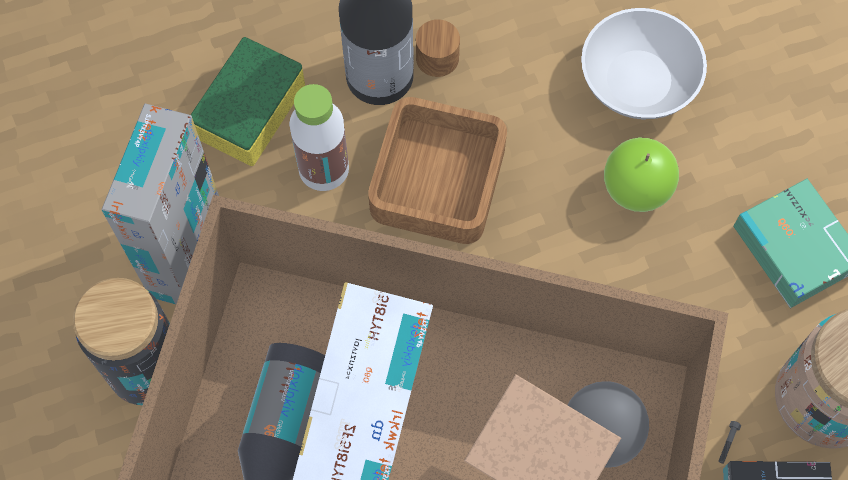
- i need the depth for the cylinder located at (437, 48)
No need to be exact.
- The depth of the cylinder located at (437, 48) is 1190 millimetres.
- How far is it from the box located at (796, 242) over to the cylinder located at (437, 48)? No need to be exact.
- The Euclidean distance from the box located at (796, 242) to the cylinder located at (437, 48) measures 349 millimetres.
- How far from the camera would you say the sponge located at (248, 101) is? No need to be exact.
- In camera coordinates, the sponge located at (248, 101) has a depth of 1165 millimetres.
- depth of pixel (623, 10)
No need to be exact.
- The image puts pixel (623, 10) at a depth of 1205 millimetres.
